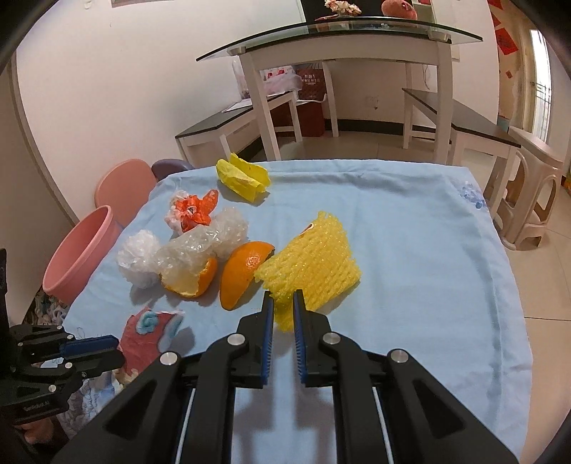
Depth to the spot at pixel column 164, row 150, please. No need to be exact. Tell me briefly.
About 93 cm.

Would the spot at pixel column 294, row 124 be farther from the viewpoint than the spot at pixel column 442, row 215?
Yep.

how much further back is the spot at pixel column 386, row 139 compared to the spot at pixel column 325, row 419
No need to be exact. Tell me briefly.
The spot at pixel column 386, row 139 is 133 cm farther back.

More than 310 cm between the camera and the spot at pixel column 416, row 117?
Nope.

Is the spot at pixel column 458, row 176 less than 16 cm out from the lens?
Nope.

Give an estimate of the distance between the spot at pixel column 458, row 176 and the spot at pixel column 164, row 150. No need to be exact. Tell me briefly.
About 116 cm apart.

